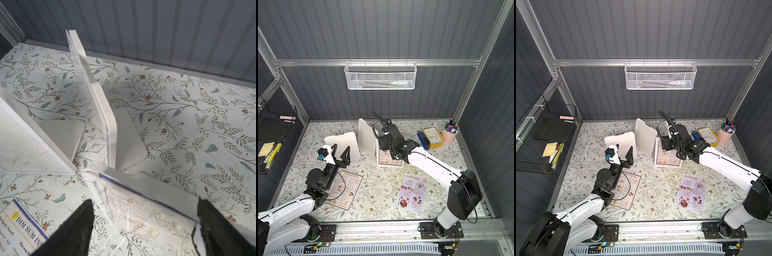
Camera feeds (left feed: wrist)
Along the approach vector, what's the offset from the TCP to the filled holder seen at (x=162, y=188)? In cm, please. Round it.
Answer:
Still 15 cm.
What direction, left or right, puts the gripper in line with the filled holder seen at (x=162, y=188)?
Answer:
Hmm, right.
